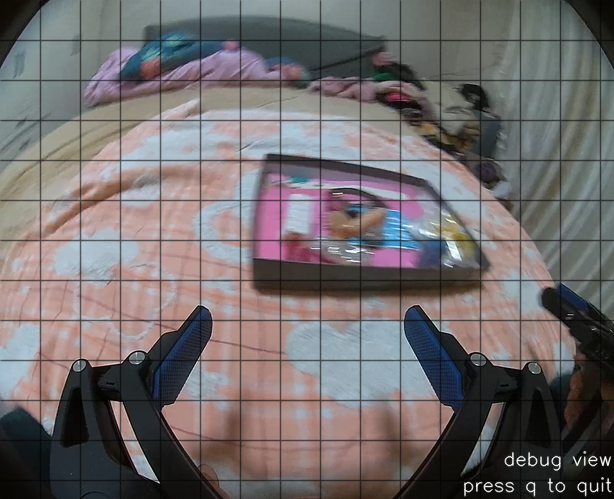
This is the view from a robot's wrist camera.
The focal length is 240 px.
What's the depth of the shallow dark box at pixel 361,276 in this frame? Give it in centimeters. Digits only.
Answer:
21.5
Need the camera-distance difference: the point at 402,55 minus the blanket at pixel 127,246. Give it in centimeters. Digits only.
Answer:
129.9
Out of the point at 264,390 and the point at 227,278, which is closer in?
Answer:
point at 264,390
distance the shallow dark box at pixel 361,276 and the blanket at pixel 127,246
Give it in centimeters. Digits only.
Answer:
25.7
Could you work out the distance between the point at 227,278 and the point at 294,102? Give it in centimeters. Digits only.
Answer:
97.5
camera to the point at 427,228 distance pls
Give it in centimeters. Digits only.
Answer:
31.4
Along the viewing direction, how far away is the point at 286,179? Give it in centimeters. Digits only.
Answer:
36.5
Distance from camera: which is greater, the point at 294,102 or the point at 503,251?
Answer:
point at 294,102
